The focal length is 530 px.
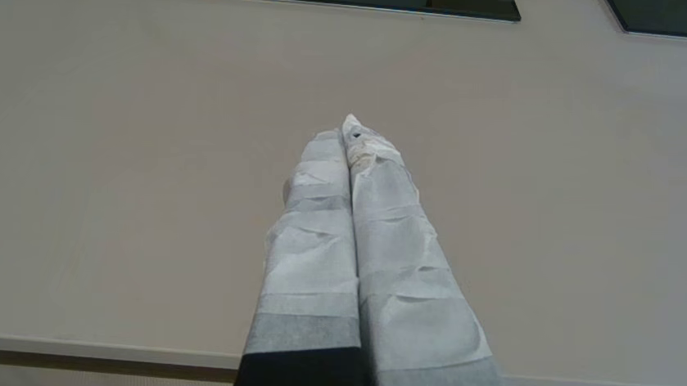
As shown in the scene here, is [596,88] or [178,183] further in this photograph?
[596,88]

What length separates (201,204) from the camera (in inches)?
10.57

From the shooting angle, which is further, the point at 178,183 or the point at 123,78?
the point at 123,78

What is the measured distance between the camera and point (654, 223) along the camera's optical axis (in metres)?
0.296

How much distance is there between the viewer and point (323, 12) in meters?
0.378

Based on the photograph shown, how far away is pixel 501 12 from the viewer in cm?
40.0

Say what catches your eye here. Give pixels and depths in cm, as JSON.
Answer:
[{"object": "bare desk", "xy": [24, 161], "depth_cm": 27.1}]

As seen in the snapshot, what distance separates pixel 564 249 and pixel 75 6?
34.8 centimetres

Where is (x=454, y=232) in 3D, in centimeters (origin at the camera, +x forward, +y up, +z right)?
(27.7, -2.0, 5.6)

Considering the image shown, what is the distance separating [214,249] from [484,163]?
0.521 ft

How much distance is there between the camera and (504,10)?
1.325 feet

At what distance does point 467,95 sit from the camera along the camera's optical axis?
34.2 cm

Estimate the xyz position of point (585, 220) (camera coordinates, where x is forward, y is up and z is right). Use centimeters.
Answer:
(29.2, -1.4, 12.8)

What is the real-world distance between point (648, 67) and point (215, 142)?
0.303 meters

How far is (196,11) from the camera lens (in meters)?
0.364

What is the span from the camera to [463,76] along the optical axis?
0.353m

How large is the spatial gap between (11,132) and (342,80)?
0.646ft

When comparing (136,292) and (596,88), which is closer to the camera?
(136,292)
